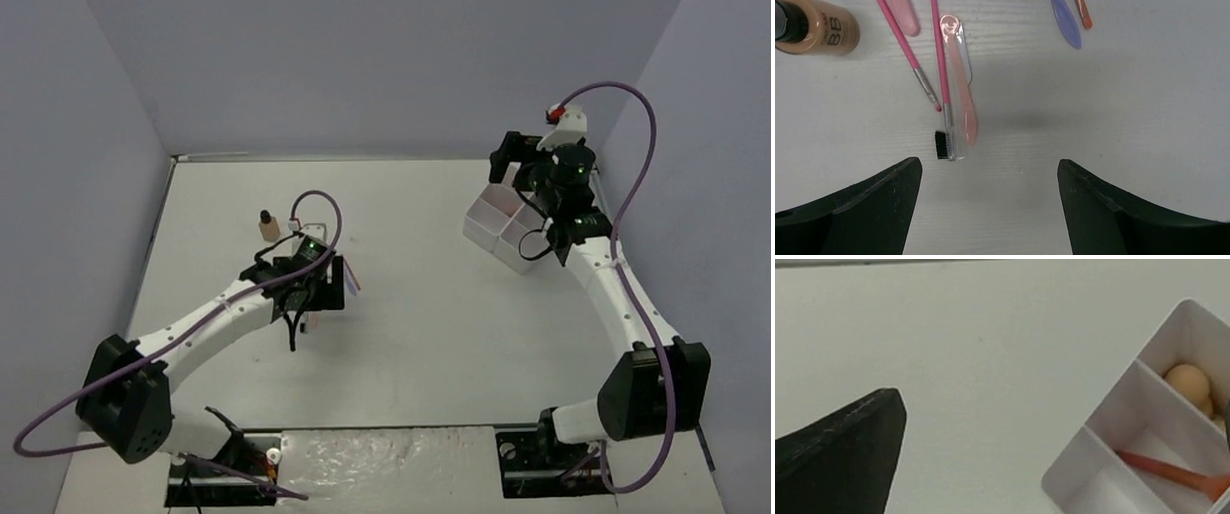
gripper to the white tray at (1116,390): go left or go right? right
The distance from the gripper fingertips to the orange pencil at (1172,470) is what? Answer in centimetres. 25.8 cm
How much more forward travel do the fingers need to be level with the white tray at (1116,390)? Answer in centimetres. 12.1 cm
